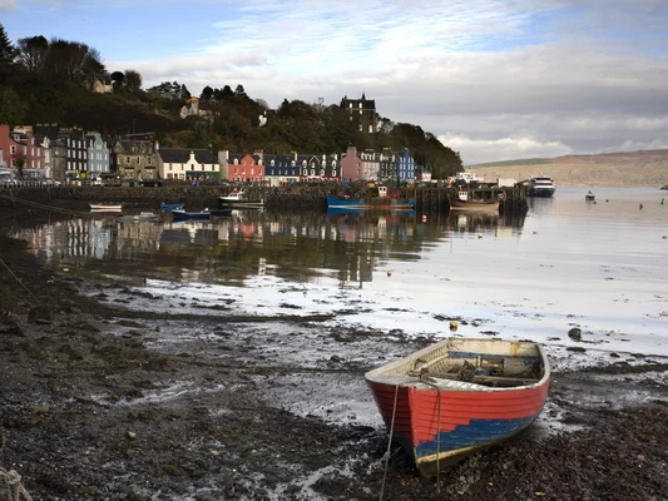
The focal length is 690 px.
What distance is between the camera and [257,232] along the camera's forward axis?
168 ft

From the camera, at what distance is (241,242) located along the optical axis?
42.8 metres

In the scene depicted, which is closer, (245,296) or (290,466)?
(290,466)

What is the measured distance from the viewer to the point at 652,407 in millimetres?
12571

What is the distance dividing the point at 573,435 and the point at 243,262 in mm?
23270

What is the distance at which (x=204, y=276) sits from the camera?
91.6 feet

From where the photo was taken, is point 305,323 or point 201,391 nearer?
point 201,391

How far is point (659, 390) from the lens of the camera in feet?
45.2

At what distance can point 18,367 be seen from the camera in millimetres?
12358

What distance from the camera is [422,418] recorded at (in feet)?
30.4

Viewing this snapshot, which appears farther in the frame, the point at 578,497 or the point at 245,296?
the point at 245,296

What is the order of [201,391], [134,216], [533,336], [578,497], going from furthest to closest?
[134,216], [533,336], [201,391], [578,497]

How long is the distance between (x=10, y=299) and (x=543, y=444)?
1504cm

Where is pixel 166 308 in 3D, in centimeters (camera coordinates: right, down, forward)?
(-491, 170, 2035)

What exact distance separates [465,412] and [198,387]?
5.29 meters

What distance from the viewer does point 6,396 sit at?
10843 millimetres

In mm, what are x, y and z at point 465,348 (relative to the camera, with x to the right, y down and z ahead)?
(2410, 1802, 12679)

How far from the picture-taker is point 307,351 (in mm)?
16002

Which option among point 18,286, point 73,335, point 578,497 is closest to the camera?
point 578,497

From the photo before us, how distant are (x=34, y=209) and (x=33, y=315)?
165ft

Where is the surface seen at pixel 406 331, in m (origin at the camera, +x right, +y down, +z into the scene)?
(1.96, 2.18, 18.72)

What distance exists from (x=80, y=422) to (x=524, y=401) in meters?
6.51

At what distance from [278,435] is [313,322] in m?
8.73
